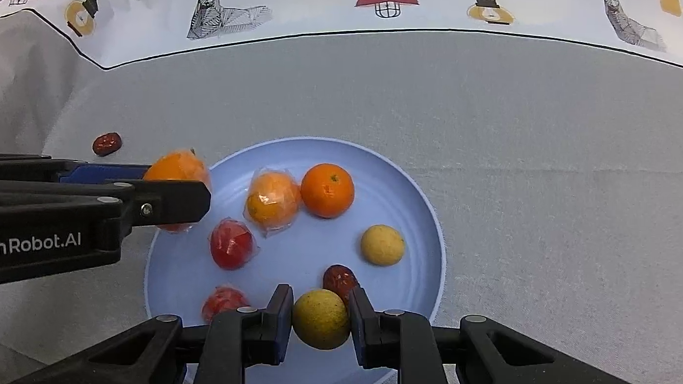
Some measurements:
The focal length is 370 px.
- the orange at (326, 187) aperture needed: 4cm
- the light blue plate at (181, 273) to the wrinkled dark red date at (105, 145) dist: 19cm
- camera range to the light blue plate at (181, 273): 25cm
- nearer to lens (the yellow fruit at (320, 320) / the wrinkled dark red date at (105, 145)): the yellow fruit
